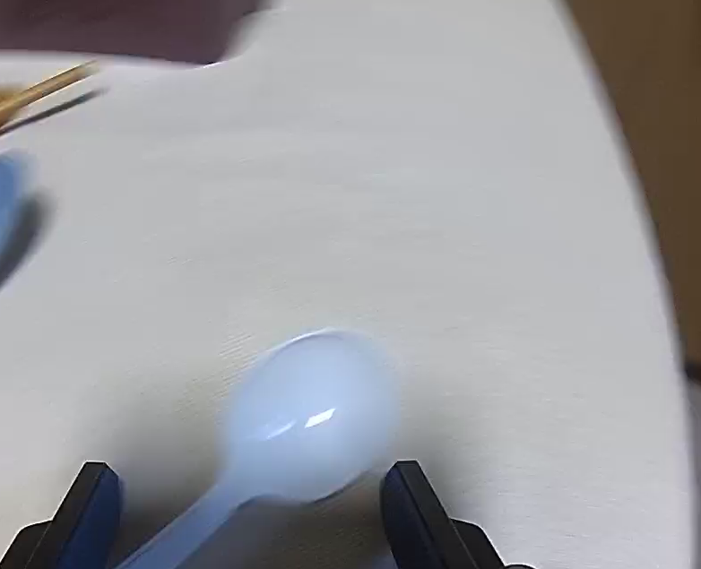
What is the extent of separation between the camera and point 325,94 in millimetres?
212

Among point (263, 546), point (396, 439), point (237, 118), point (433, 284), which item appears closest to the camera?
point (263, 546)

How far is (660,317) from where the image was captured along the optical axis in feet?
0.56

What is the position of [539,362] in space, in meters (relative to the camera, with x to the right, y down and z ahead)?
(0.055, 0.021, 0.151)

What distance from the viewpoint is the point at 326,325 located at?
5.83 inches

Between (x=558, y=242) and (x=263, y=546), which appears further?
(x=558, y=242)

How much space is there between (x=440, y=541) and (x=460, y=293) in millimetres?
88

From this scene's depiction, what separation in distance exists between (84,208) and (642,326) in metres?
0.19

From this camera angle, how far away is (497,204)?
187 millimetres

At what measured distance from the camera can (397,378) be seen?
14.2cm

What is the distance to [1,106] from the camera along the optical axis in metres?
0.18

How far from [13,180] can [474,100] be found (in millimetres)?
182

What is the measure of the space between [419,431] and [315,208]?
0.08 m

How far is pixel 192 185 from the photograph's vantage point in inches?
6.82

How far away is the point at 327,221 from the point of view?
0.17 metres

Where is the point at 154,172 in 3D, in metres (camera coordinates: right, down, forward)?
(-0.065, -0.039, 0.175)

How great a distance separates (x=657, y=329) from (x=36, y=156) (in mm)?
227

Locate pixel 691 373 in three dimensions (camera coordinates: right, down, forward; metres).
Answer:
(0.601, 0.135, 0.819)

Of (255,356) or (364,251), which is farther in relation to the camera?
(364,251)

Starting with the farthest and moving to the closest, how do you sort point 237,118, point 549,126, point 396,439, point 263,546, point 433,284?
point 549,126 > point 237,118 > point 433,284 > point 396,439 > point 263,546

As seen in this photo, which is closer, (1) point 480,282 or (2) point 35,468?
(2) point 35,468

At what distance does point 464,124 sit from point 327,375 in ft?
0.42

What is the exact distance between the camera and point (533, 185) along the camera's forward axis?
19.7cm
